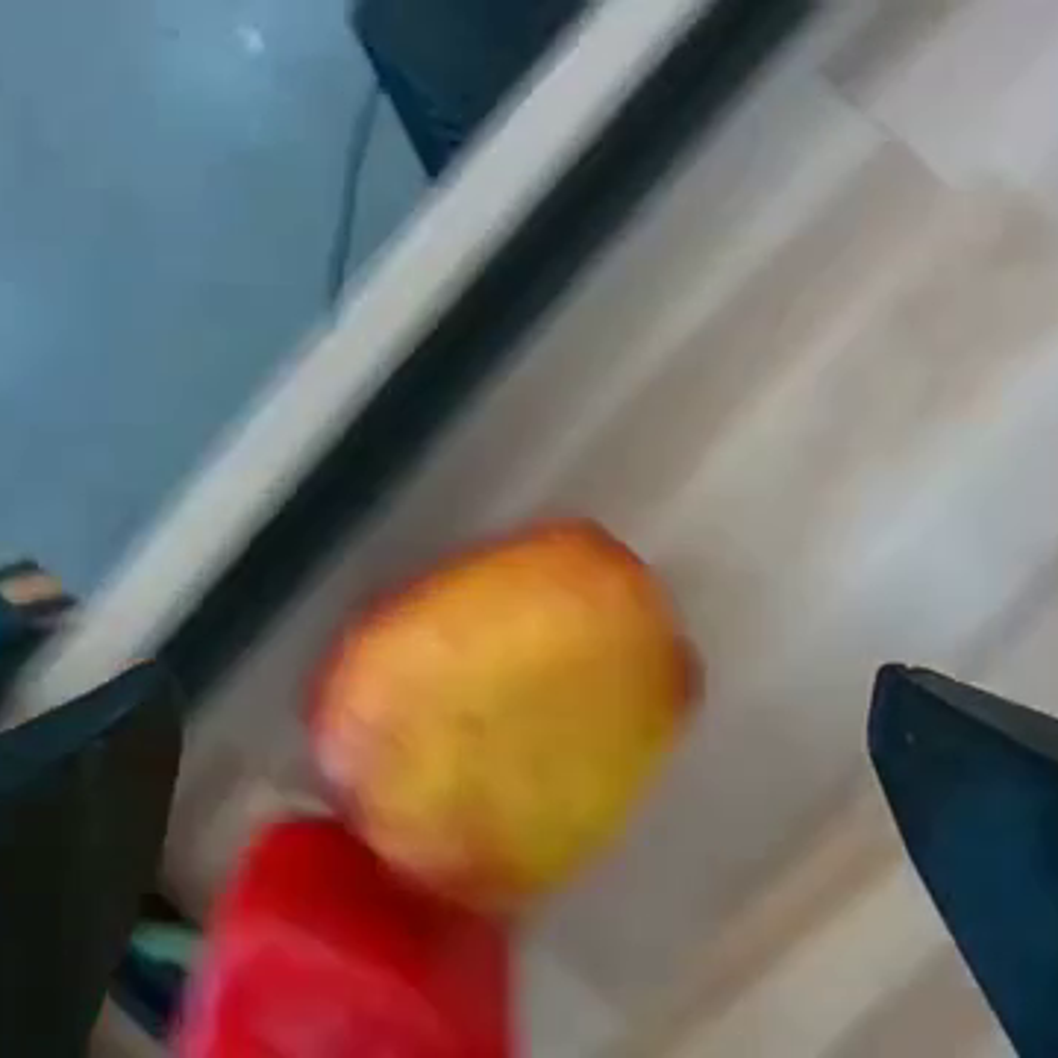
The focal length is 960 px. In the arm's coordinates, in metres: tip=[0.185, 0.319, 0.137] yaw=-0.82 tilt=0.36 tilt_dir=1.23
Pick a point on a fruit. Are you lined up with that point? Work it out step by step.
Fruit: at (506, 686)
Where the gripper would land: (567, 628)
Error right in the image ≈ -0.012 m
Error up in the image ≈ -0.011 m
Image right, in the arm's axes = (cos(yaw), sin(yaw)) = (cos(-0.82), sin(-0.82)) = (0.682, -0.731)
Image up, in the arm's axes = (-sin(yaw), cos(yaw)) = (0.731, 0.682)
Move = error right × image right + error up × image up = -0.012 × (0.682, -0.731) + (-0.011) × (0.731, 0.682) = (-0.016, 0.001) m
New position = tip + move = (0.185, 0.319) + (-0.016, 0.001) = (0.169, 0.320) m
Distance to move = √((-0.016)² + 0.001²) = 0.016 m
Lined up (within 0.02 m)? 0.016 < 0.02, so yes
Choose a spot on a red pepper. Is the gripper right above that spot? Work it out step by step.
Red pepper: at (357, 971)
Where the gripper would land: (567, 628)
Error right in the image ≈ -0.043 m
Error up in the image ≈ -0.073 m
Image right, in the arm's axes = (cos(yaw), sin(yaw)) = (cos(-0.82), sin(-0.82)) = (0.682, -0.731)
Image up, in the arm's axes = (-sin(yaw), cos(yaw)) = (0.731, 0.682)
Move = error right × image right + error up × image up = -0.043 × (0.682, -0.731) + (-0.073) × (0.731, 0.682) = (-0.083, -0.018) m
New position = tip + move = (0.185, 0.319) + (-0.083, -0.018) = (0.102, 0.301) m
Distance to move = √((-0.083)² + (-0.018)²) = 0.085 m
Lined up (within 0.02 m)? 0.085 ≥ 0.02, so no
